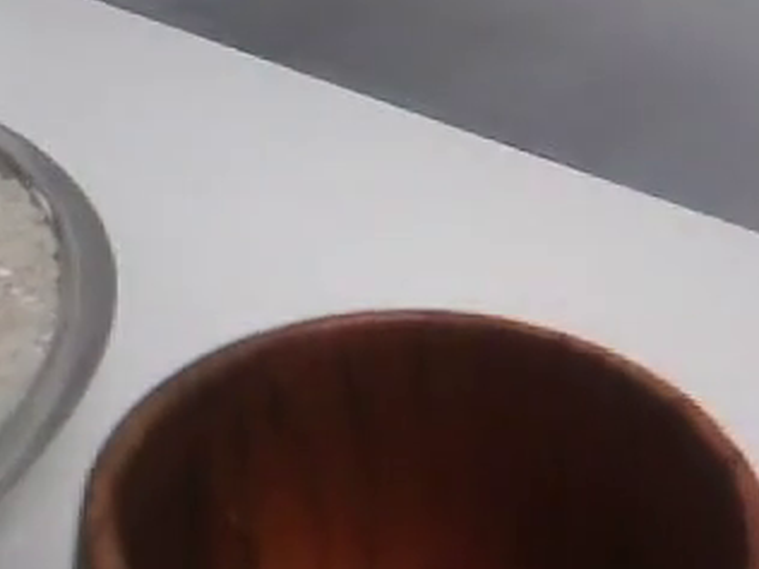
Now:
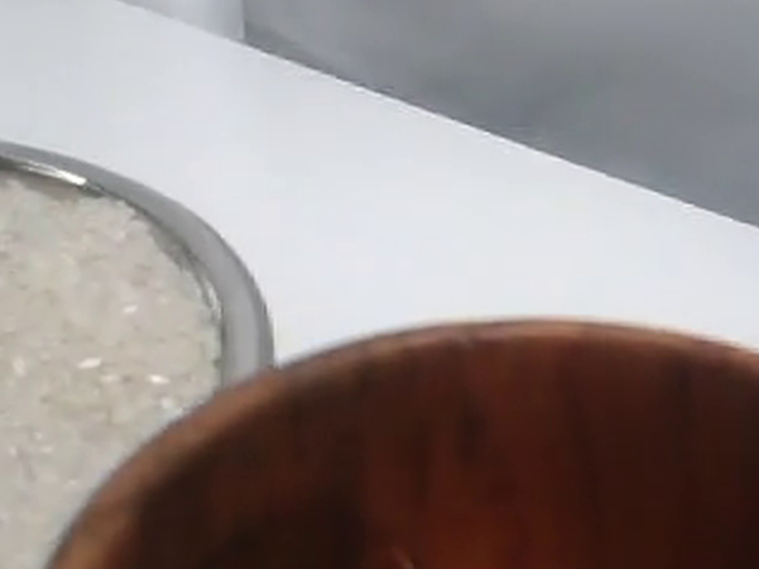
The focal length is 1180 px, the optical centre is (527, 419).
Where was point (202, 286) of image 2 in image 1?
[30, 191]
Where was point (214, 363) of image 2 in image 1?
[54, 257]
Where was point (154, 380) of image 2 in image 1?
[0, 273]
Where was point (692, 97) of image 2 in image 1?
[448, 30]
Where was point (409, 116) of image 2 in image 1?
[181, 43]
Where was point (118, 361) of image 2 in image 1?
out of view
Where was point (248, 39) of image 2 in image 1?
out of view
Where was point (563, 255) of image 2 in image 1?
[343, 172]
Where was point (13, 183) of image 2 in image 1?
out of view
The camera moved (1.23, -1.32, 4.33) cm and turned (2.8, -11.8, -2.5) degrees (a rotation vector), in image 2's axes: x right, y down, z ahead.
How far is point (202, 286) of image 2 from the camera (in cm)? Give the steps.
Match in image 1: (30, 191)
Lens distortion: small
Corrected for the turn = (30, 191) rotated by (-2.8, 11.8, 2.5) degrees = (308, 247)
Parallax in x = 308 − 202 = 106 px
Pixels from centre = 308 − 527 = -219 px
Depth = (focal length × move right − pixels from centre × move ahead) ÷ parallax = (1180 × 1.23 − (-219) × 4.33) ÷ 106 = (1451.4 − (-948.27)) ÷ 106 = 2399.67 ÷ 106 = 22.6 cm
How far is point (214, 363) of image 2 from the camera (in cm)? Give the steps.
Match in image 1: (54, 257)
Lens distortion: small
Corrected for the turn = (54, 257) rotated by (-2.8, 11.8, 2.5) degrees = (325, 309)
Parallax in x = 325 − 214 = 111 px
Pixels from centre = 325 − 527 = -202 px
Depth = (focal length × move right − pixels from centre × move ahead) ÷ parallax = (1180 × 1.23 − (-202) × 4.33) ÷ 111 = (1451.4 − (-874.66)) ÷ 111 = 2326.06 ÷ 111 = 21.0 cm
